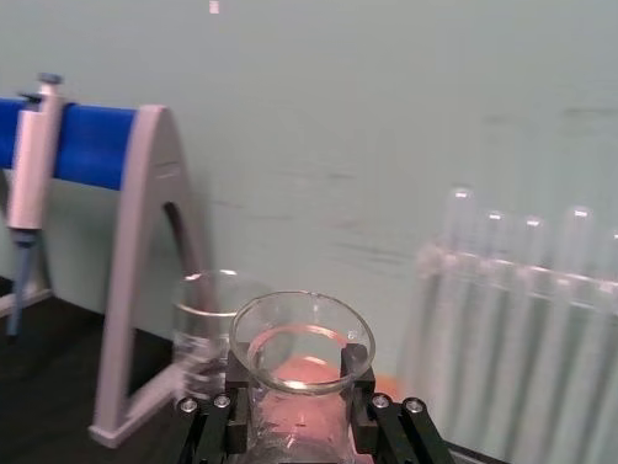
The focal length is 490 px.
### Give the 3D distance separating the spot at (155, 182) and the spot at (522, 17). (in centimeters) A rough figure will do. Spell it out.
Twenty-nine centimetres.

### Quick one: the spot at (372, 313) or the spot at (605, 197), which is farther out from the camera?
The spot at (372, 313).

### Tell me the distance between the camera and the spot at (38, 396). (in centimeters) A rough figure will do. Spell it out.
Forty-four centimetres.

### From where this photo was taken, how far away is the spot at (113, 128)? (in centimeters) A rough figure will do. Spell it out.
Thirty-nine centimetres.

